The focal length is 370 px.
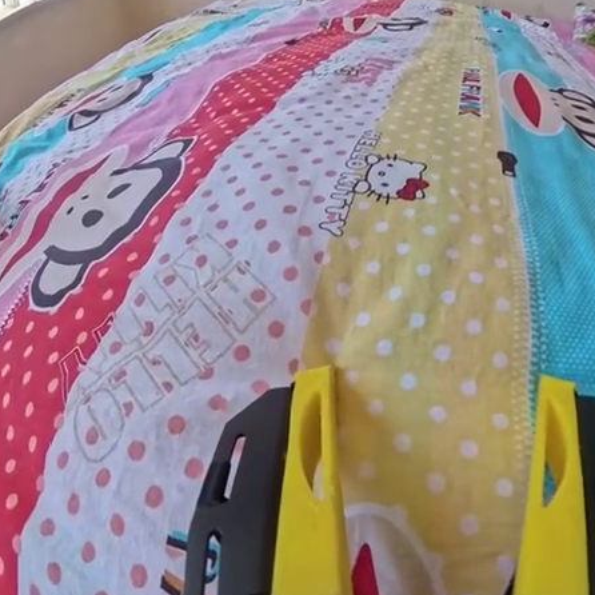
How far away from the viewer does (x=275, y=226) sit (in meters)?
0.238

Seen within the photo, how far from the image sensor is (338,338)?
17.6 centimetres

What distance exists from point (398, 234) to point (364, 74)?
317 mm

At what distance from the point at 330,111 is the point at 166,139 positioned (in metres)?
0.169

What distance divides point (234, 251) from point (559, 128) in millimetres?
359

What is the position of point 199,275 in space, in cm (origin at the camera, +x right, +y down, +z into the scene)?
(-5.6, -1.4, 22.2)

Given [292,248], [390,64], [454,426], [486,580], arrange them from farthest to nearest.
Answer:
1. [390,64]
2. [292,248]
3. [454,426]
4. [486,580]

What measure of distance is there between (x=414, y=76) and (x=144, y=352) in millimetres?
419

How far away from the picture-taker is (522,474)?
11.6cm

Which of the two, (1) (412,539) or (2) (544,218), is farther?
(2) (544,218)

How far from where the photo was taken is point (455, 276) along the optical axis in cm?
19.1

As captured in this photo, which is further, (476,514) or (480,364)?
(480,364)

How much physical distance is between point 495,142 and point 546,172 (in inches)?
2.21

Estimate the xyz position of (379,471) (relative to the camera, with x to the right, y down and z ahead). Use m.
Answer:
(0.028, 0.066, 0.131)

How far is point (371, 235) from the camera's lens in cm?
22.1

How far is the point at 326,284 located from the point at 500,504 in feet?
0.445

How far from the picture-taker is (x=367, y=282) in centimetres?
19.7

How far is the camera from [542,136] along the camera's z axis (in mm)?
311

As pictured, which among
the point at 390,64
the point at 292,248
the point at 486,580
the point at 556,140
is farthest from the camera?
the point at 390,64

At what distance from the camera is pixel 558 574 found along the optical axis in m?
0.043

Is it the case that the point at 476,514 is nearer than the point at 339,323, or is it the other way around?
the point at 476,514

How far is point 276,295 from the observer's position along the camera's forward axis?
200 millimetres

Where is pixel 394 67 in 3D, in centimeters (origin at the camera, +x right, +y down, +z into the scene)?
(9.7, -30.1, 44.2)
